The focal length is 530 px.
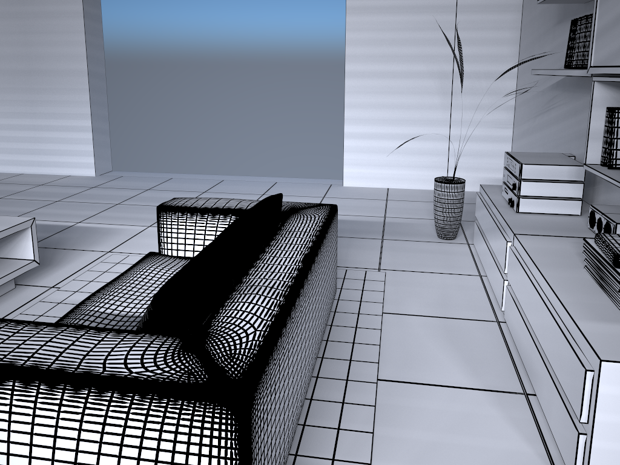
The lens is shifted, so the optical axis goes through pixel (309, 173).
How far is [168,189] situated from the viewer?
5.45 m

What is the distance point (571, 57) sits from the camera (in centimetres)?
282

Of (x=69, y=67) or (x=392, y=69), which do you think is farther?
(x=69, y=67)

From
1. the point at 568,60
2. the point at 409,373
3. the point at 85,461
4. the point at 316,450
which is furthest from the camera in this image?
the point at 568,60

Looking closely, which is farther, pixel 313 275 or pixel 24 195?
pixel 24 195

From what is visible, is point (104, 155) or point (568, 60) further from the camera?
point (104, 155)

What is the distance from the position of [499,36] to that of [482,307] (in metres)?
3.21

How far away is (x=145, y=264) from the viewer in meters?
2.49

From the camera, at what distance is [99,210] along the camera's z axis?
4645 mm

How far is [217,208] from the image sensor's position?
8.53 feet

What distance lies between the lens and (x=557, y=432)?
170 cm

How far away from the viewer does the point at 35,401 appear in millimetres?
1202

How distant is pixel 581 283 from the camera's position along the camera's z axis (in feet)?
6.39

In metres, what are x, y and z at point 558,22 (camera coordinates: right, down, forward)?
(1.80, -1.09, 3.86)

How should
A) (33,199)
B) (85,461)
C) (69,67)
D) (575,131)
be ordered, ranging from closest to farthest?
(85,461), (575,131), (33,199), (69,67)

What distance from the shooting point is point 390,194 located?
17.4 feet

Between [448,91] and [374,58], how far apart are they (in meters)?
0.81

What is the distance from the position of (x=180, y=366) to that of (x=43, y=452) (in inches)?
14.8

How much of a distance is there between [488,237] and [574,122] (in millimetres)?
1021

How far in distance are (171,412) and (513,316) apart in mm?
1722

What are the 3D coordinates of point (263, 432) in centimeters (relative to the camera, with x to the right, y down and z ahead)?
(-11, 61, 125)

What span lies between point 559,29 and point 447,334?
2.51 meters

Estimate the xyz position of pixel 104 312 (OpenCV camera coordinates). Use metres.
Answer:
(-0.78, 0.53, 2.02)
